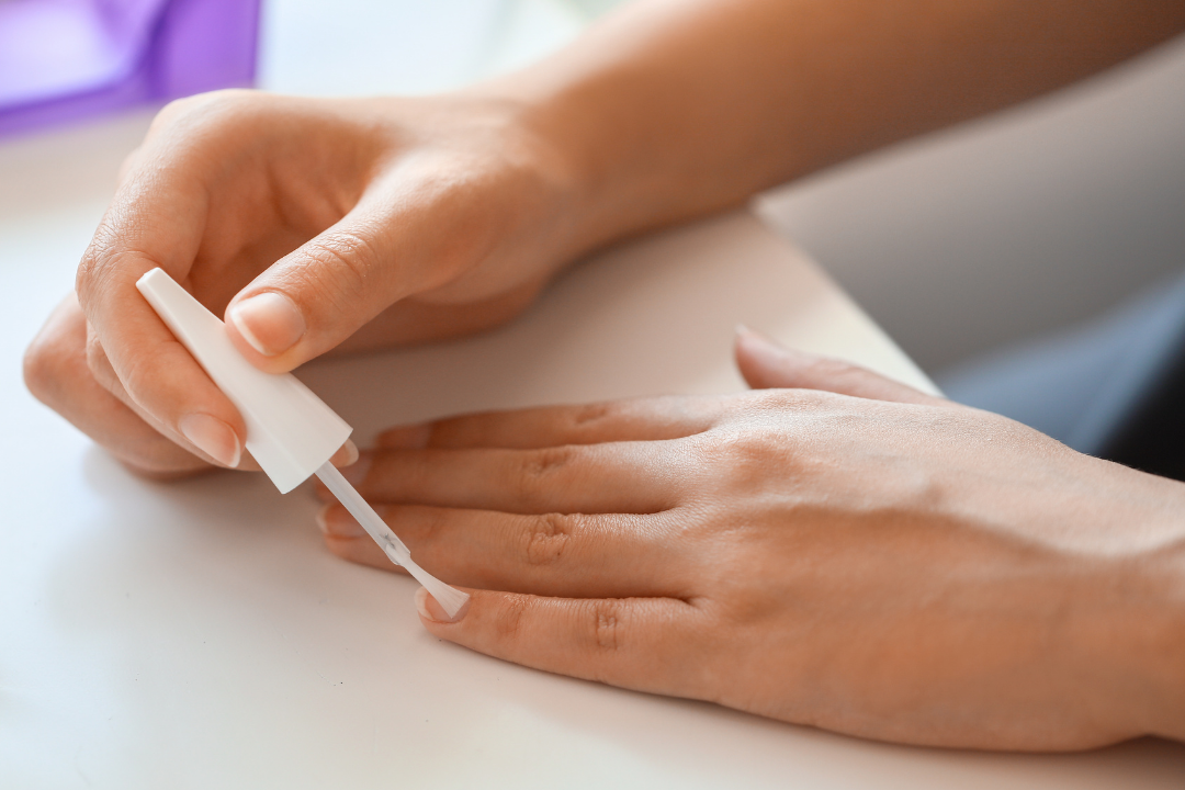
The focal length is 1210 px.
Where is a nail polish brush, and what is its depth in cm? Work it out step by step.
Position in the image: (279, 420)
Edge pixels: (146, 273), (456, 610)
Span in pixels = √((456 − 146)² + (610 − 273)²) = 458 px
Physical span ≈ 7.8 cm
Depth = focal length × physical span ÷ span in pixels = 1210 × 7.8 ÷ 458 = 20.6 cm
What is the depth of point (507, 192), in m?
0.263
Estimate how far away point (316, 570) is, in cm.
23.6
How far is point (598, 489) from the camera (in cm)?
24.1
